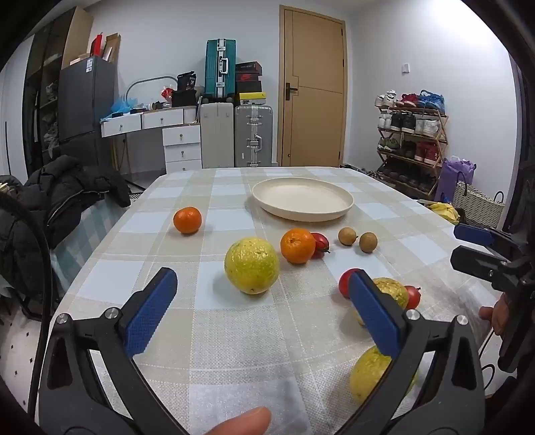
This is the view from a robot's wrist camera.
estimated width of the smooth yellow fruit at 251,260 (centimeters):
5.3
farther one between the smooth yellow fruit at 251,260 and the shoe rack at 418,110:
shoe rack
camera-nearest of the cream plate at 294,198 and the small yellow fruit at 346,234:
small yellow fruit
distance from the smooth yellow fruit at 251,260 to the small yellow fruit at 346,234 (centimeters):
16.2
